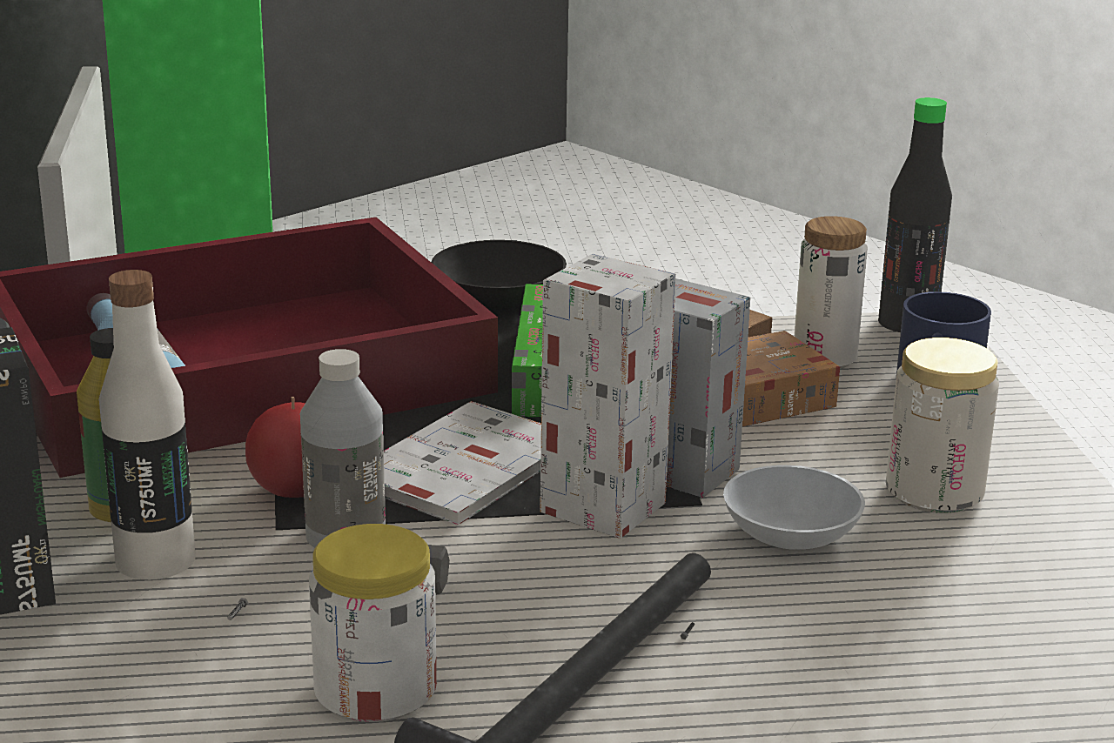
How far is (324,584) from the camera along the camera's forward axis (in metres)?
1.140

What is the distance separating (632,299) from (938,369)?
10.38 inches

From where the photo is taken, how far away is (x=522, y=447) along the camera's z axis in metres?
1.512

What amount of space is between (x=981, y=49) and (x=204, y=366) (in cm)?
305.5

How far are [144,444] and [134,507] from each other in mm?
53

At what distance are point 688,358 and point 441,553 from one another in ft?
0.858

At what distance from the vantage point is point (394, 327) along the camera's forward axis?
1769 mm

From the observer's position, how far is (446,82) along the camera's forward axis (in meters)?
4.877

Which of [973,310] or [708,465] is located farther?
[973,310]

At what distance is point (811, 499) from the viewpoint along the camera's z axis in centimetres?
143.8

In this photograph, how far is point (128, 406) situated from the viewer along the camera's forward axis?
4.181 feet

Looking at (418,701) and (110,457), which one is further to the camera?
(110,457)

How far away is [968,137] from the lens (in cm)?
425.9

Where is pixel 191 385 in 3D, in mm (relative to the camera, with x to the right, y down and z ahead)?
(-308, 12, 1497)

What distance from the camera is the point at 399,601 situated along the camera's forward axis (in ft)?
3.728

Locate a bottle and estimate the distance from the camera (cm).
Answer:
(341,450), 133.1 cm

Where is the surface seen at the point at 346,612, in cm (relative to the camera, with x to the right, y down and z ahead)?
(-13.4, 15.4, 113.2)

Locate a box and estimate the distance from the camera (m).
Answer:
(606, 392), 1.353 m

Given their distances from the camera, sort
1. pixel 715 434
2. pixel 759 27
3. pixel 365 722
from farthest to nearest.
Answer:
pixel 759 27, pixel 715 434, pixel 365 722
